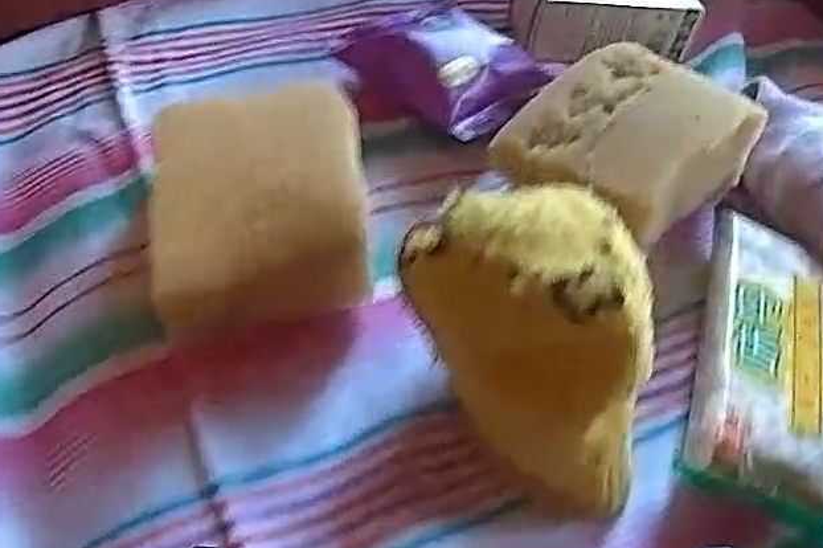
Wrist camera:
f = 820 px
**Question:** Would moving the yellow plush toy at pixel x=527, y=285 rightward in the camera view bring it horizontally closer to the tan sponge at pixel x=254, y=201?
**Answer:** no

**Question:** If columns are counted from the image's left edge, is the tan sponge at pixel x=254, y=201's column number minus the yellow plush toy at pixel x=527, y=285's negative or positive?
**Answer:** negative

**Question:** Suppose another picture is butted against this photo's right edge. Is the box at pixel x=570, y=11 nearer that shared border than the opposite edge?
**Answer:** yes

